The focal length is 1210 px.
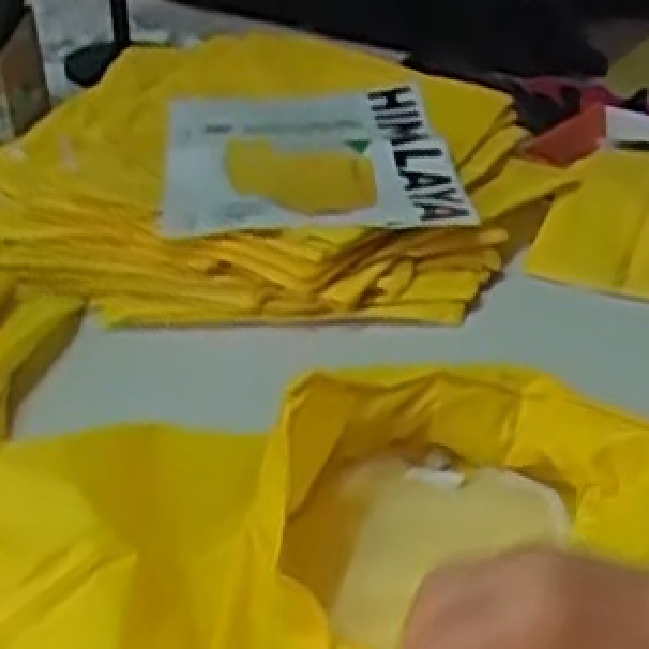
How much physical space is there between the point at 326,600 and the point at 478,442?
0.159 m

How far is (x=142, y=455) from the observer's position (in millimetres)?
680

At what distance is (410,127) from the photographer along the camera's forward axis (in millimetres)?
1074

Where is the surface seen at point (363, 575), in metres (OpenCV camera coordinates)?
(0.020, 0.130, 0.620)

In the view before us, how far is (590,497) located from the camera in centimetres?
65.9

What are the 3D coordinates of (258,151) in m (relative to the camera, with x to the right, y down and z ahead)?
(-0.052, -0.140, 1.002)

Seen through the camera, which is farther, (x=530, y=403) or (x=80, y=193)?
(x=80, y=193)

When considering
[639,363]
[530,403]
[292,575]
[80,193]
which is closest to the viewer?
[292,575]

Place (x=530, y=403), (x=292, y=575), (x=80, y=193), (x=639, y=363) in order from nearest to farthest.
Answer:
(x=292, y=575) < (x=530, y=403) < (x=639, y=363) < (x=80, y=193)

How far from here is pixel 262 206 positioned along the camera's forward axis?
2.947 feet

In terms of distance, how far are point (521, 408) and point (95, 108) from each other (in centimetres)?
53.3

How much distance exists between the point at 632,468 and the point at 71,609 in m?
0.302

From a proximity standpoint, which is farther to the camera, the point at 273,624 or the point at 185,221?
the point at 185,221

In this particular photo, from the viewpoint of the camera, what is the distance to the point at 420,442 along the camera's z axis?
709 millimetres

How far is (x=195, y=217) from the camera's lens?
917mm

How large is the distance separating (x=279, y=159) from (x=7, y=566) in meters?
0.506

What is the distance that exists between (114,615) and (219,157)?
1.567ft

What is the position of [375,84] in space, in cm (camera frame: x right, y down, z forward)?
(5.0, -22.7, 116.8)

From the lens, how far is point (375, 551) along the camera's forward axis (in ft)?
2.088

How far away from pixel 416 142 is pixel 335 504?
0.463m

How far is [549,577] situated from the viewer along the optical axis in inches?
16.04

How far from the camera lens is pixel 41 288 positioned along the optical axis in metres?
0.931

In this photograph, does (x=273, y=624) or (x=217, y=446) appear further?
(x=217, y=446)
